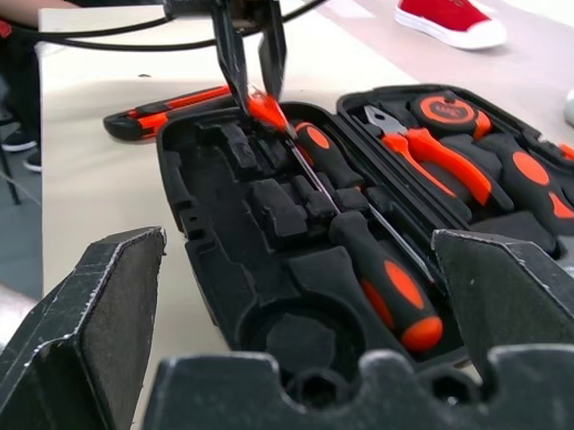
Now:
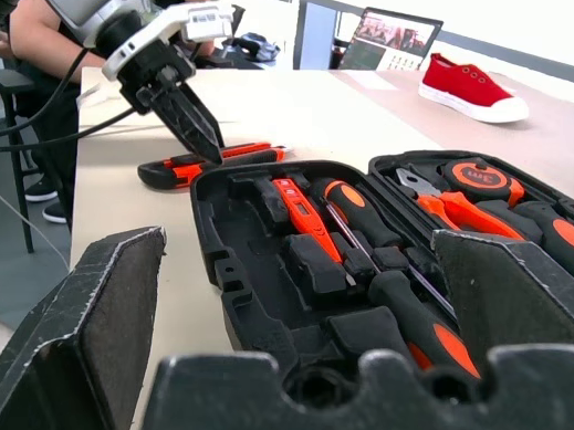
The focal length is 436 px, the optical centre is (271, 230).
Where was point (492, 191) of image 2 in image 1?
[458, 126]
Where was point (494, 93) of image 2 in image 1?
[471, 16]
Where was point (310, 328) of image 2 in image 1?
[270, 270]
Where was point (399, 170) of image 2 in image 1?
[368, 108]
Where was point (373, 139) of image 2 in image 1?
[344, 73]
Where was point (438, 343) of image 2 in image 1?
[387, 278]
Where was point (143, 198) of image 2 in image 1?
[110, 151]
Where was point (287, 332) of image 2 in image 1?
[247, 275]
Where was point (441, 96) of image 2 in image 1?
[417, 22]
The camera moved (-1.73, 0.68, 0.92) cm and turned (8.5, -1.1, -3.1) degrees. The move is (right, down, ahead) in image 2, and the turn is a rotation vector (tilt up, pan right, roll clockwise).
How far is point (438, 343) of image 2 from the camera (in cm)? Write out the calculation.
Same point in image 1: (387, 278)
Lens distortion: small
With the camera's turn undone = (387, 278) rotated by (-8.5, 1.1, 3.1) degrees = (395, 352)
Parallax in x = 395 - 438 = -43 px
Pixels from centre = 395 - 271 = 124 px
Depth = (focal length * move right - pixels from centre * move ahead) / parallax = (436 * (-1.73) - 124 * 0.92) / (-43) = (-754.28 - 114.08) / (-43) = -868.36 / (-43) = 20.2 cm
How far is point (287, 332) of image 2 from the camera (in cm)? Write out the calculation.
Same point in image 1: (247, 275)
Lens distortion: small
With the camera's turn undone = (247, 275) rotated by (-8.5, 1.1, 3.1) degrees = (251, 341)
Parallax in x = 251 - 287 = -36 px
Pixels from centre = 251 - 271 = -20 px
Depth = (focal length * move right - pixels from centre * move ahead) / parallax = (436 * (-1.73) - (-20) * 0.92) / (-36) = (-754.28 - (-18.4)) / (-36) = -735.88 / (-36) = 20.4 cm
